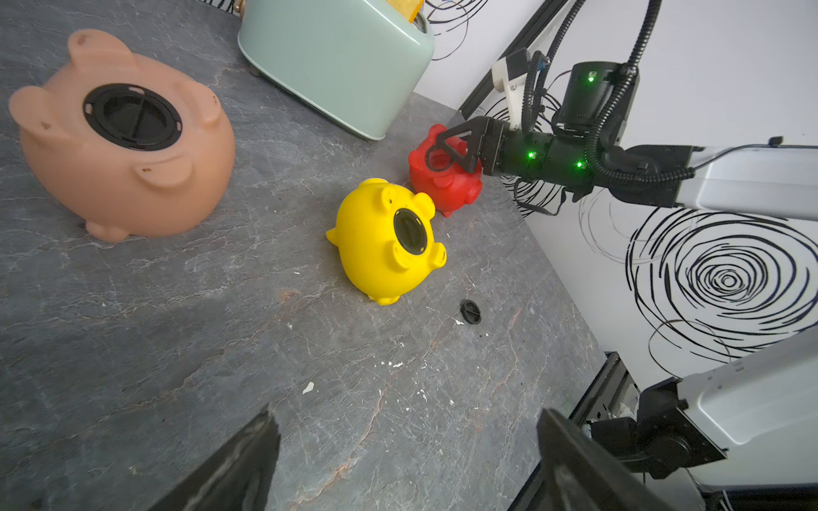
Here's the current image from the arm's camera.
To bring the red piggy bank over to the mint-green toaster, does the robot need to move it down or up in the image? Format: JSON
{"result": "up"}
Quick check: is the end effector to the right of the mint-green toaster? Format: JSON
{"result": true}
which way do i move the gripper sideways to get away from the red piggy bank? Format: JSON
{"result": "left"}
